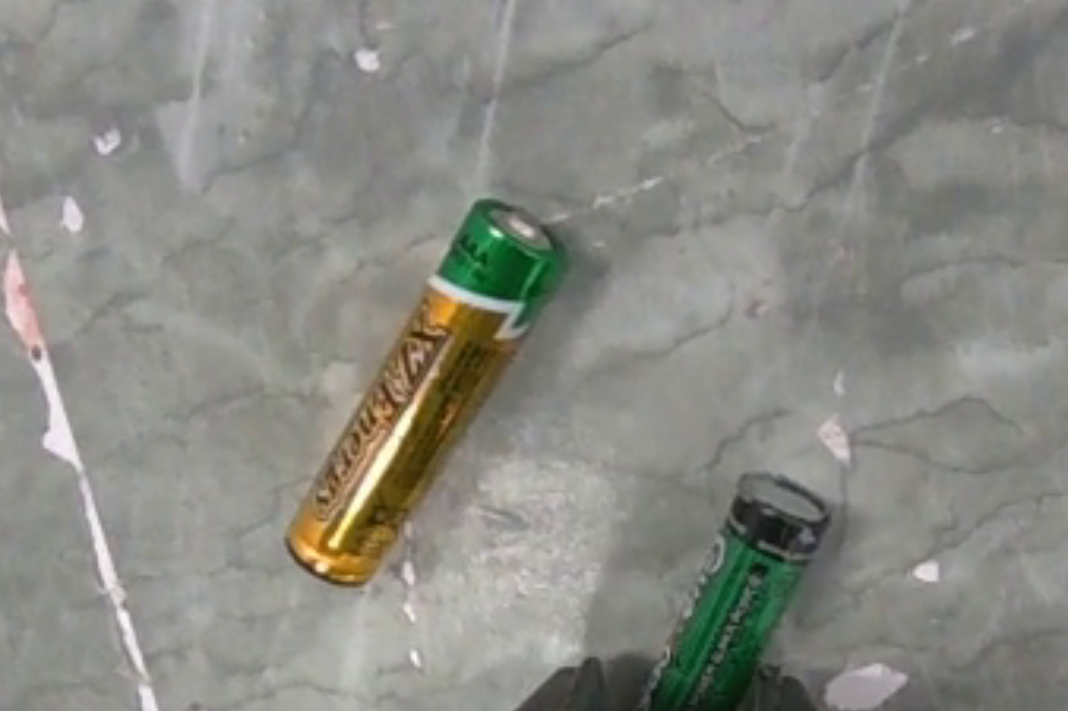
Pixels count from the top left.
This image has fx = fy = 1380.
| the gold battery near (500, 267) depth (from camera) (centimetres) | 12.7 |
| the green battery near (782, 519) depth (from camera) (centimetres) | 13.5 |
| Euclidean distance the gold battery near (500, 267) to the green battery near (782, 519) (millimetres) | 36 |
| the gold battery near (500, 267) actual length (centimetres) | 4.3 |
